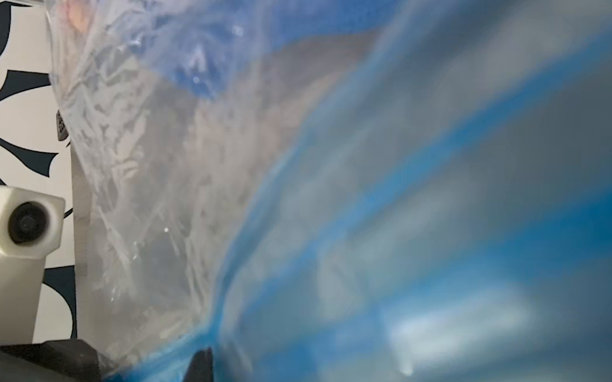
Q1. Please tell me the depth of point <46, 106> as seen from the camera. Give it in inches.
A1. 25.3

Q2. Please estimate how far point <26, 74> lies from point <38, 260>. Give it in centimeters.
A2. 65.8

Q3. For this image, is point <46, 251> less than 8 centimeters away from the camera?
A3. no

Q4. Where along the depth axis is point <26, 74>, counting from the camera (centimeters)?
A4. 62.6

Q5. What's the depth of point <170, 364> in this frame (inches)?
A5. 5.8

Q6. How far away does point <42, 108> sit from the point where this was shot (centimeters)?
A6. 63.9

